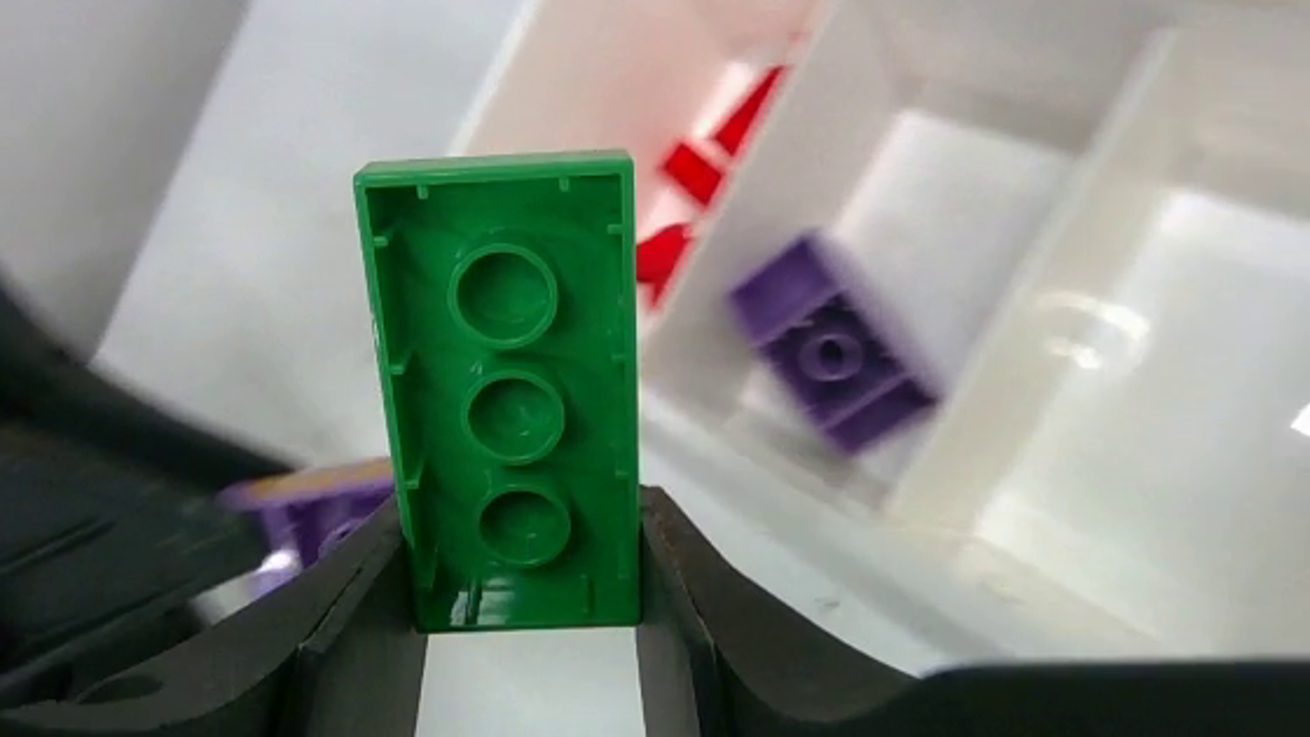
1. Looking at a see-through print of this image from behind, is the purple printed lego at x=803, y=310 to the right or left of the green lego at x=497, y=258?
Left.
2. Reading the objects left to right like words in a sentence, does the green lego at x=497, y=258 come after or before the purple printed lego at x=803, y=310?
Before.
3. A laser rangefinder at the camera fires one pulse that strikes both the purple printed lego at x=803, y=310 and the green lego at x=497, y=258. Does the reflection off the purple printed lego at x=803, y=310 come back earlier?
No.
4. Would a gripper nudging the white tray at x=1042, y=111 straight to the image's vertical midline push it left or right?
Left.
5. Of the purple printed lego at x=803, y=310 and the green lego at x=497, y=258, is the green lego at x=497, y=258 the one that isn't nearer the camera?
No.
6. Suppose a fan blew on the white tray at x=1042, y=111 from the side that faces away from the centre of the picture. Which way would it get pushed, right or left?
Left.
